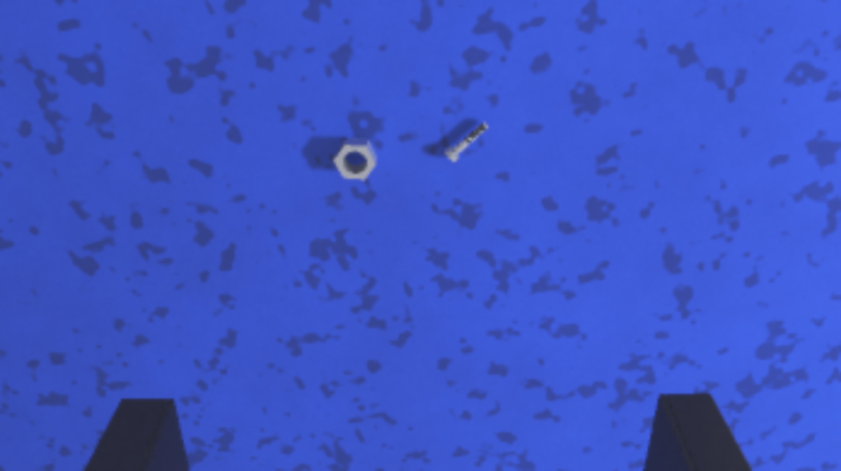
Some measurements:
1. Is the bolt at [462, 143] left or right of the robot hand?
right
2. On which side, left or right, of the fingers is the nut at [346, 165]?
left
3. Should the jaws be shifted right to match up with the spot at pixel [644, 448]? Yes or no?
yes
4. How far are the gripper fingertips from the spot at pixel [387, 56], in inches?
~5.8in
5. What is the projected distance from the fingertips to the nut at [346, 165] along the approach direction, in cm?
~14.2cm
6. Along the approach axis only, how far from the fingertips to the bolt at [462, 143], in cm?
~14.1cm
